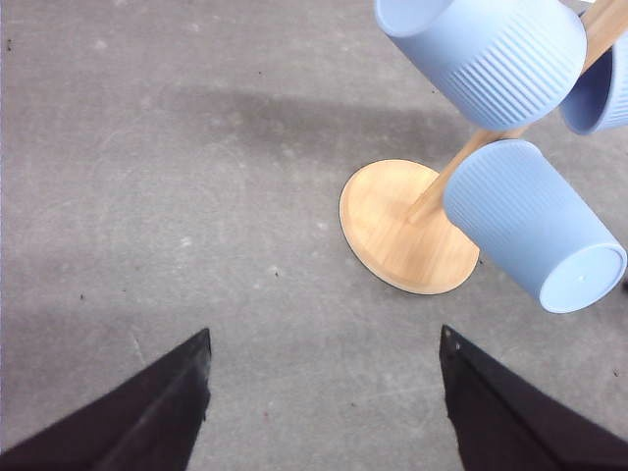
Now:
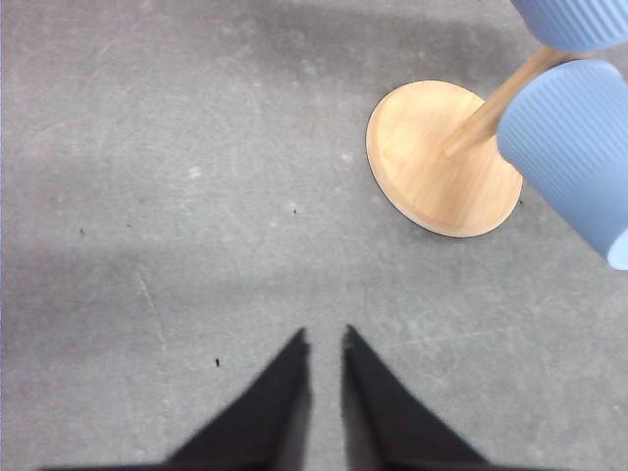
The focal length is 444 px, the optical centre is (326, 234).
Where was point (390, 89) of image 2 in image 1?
[358, 167]
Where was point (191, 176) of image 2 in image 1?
[183, 245]
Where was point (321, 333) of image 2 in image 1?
[302, 386]
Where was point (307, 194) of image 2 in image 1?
[287, 259]
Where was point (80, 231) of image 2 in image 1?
[81, 296]
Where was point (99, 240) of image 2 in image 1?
[97, 304]
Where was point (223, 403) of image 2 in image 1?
[209, 457]
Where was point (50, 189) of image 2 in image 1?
[55, 260]
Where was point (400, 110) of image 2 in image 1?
[368, 184]
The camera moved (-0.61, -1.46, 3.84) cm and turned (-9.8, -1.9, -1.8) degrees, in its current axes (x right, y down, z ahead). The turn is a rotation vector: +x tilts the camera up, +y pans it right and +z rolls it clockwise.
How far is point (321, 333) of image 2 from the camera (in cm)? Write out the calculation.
Same point in image 1: (302, 386)
Lens distortion: small
With the camera's turn undone = (302, 386) rotated by (9.8, 1.9, 1.8) degrees = (314, 304)
Parallax in y = 304 - 333 = -29 px
Pixels from centre = 304 - 234 = 70 px
Depth = (focal length * move down - pixels from centre * move ahead) / parallax = (444 * (-1.46) - 70 * 3.84) / (-29) = (-648.24 - 268.8) / (-29) = -917.04 / (-29) = 31.6 cm
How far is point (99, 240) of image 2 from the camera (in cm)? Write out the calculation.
Same point in image 1: (97, 304)
Lens distortion: small
With the camera's turn undone = (97, 304) rotated by (9.8, 1.9, 1.8) degrees = (117, 220)
Parallax in y = 220 - 240 = -20 px
Pixels from centre = 220 - 234 = -14 px
Depth = (focal length * move down - pixels from centre * move ahead) / parallax = (444 * (-1.46) - (-14) * 3.84) / (-20) = (-648.24 - (-53.76)) / (-20) = -594.48 / (-20) = 29.7 cm
